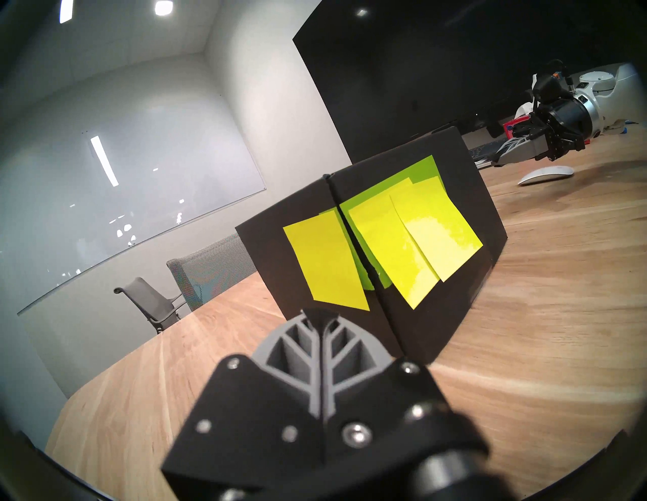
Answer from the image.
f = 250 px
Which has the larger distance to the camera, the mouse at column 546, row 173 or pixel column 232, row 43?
Pixel column 232, row 43, by depth.
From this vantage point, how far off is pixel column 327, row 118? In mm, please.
I'd say 1702 millimetres.
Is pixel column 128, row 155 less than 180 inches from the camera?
Yep.
